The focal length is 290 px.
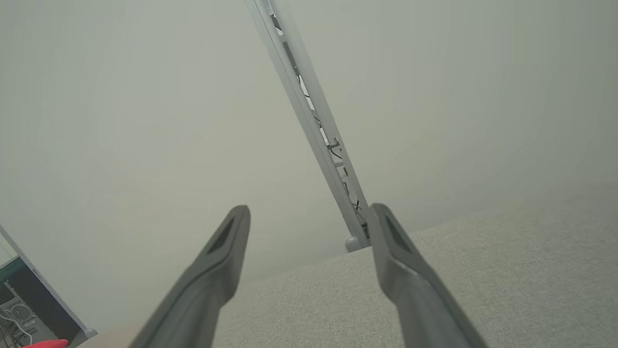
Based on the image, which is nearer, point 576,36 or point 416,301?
point 416,301

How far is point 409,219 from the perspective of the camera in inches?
28.54

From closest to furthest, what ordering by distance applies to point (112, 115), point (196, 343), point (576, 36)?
point (196, 343) → point (576, 36) → point (112, 115)

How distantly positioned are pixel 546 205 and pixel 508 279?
15.4 cm

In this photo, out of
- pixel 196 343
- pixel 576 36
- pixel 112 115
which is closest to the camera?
pixel 196 343

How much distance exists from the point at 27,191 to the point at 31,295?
2.982 feet

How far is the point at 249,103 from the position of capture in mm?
660

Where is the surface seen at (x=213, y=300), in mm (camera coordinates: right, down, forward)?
(-25, 33, 79)

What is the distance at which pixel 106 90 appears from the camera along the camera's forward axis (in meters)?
0.667

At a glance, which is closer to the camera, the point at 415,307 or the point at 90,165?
the point at 415,307

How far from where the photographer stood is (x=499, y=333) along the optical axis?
0.828ft

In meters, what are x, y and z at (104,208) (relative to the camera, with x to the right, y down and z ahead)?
(-0.545, 0.093, 0.776)

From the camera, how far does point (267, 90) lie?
0.649m

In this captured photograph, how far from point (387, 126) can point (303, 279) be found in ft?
1.243

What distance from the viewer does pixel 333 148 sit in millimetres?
688

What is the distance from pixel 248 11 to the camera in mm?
597

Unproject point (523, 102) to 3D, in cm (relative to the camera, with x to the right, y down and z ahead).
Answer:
(44.2, -14.6, 59.8)

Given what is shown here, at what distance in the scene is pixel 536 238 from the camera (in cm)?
33.8

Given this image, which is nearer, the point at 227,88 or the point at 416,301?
the point at 416,301

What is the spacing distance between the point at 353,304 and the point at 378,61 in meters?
0.472

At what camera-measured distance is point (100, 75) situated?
65.6 centimetres

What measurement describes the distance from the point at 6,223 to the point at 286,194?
82.6 cm

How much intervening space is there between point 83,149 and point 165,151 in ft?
0.718
